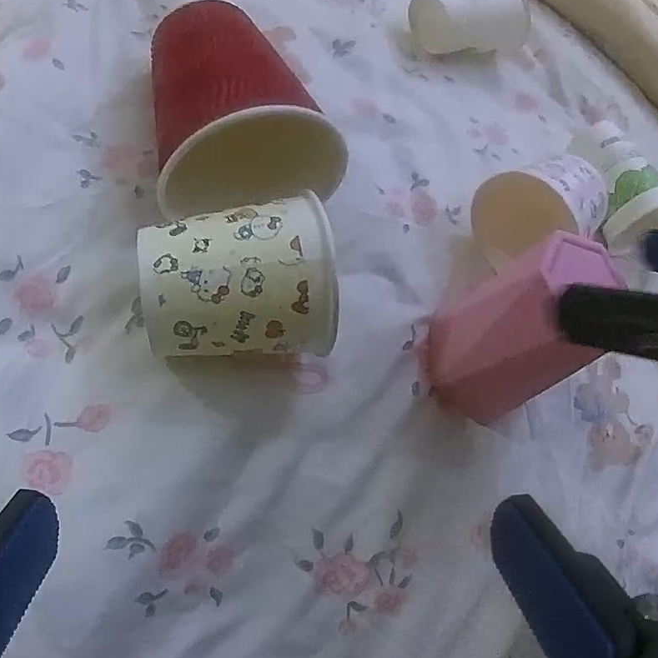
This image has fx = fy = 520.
> Is the strip of image to the left of the white cup at (484, 16) wider than the strip to its right? Format: JSON
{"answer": "yes"}
> Between the claim that the cartoon-print cup at (243, 279) is further left than the white cup at (484, 16) and the claim that the white cup at (484, 16) is further left than the cartoon-print cup at (243, 279), which is mistaken, the second claim or the first claim? Format: JSON
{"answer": "the second claim"}
> Which has less clearance from the photo's top edge, the red cup at (243, 133) or the white cup at (484, 16)? Format: JSON
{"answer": "the white cup"}
